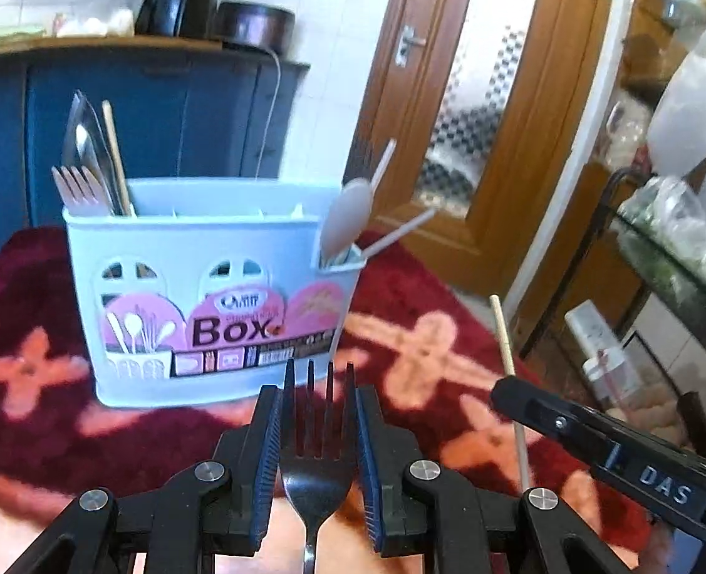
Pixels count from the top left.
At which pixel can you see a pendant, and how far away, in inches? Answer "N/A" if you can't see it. N/A
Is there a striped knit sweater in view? nope
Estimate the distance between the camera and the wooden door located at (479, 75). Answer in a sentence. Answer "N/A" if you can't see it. From the look of it, the wooden door located at (479, 75) is 54 inches from the camera.
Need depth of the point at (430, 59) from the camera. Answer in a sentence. The range from the camera to the point at (430, 59) is 55 inches.
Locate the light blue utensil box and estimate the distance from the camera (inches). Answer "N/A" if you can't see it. (203, 269), 8 inches
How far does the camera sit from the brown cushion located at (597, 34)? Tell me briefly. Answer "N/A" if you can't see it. N/A
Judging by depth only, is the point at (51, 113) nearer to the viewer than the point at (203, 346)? nope
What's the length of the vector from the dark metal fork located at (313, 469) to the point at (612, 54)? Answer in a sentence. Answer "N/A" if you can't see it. The dark metal fork located at (313, 469) and the point at (612, 54) are 71 inches apart.
